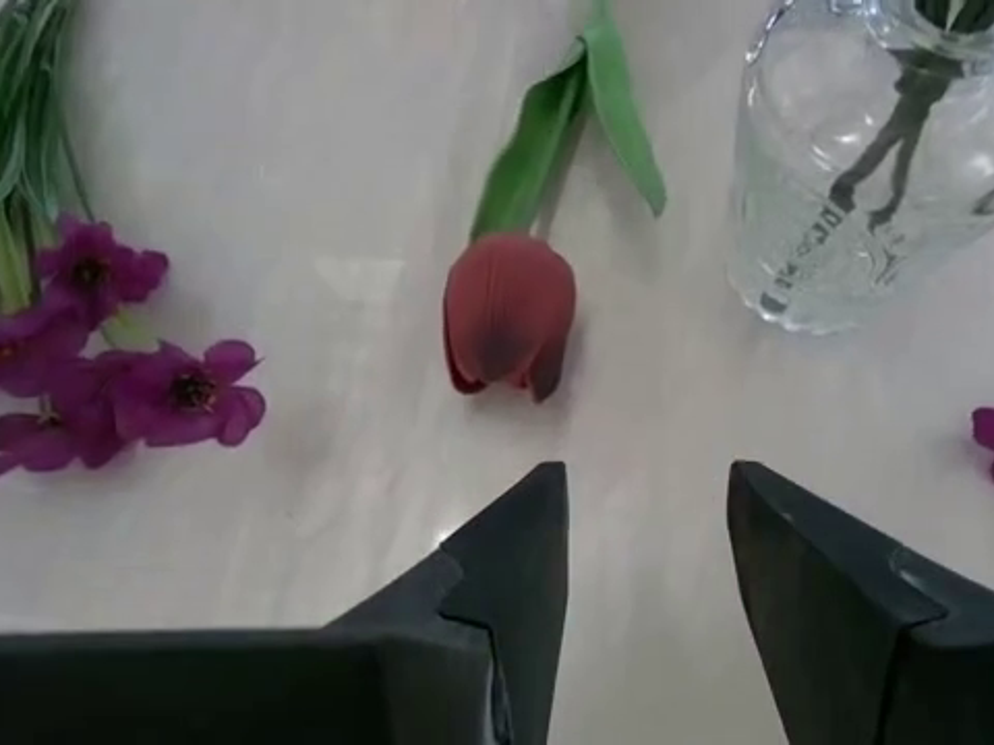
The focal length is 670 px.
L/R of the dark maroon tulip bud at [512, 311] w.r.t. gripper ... left
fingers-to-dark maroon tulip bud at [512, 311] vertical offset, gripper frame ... 0.4 inches up
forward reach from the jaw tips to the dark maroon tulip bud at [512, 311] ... 3.3 inches
